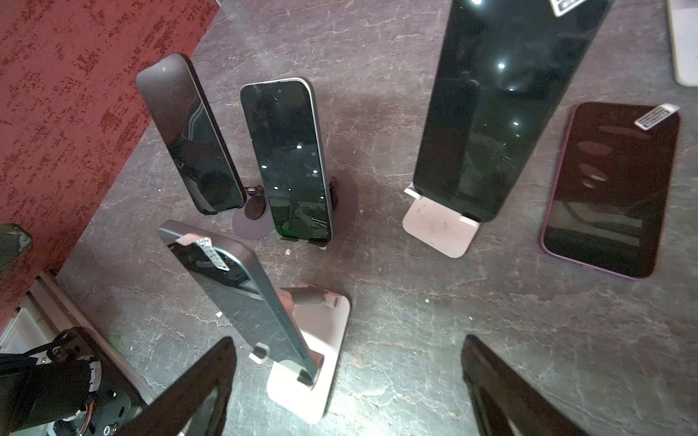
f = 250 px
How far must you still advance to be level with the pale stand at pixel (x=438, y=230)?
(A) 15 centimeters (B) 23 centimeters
(A) 15 centimeters
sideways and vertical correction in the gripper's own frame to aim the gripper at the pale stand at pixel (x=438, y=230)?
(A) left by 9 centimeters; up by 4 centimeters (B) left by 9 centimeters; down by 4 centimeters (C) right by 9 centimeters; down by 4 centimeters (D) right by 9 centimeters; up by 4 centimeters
(C) right by 9 centimeters; down by 4 centimeters
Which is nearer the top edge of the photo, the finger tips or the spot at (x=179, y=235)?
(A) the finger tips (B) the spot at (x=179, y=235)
(B) the spot at (x=179, y=235)
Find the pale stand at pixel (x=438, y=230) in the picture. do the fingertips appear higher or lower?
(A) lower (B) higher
(A) lower
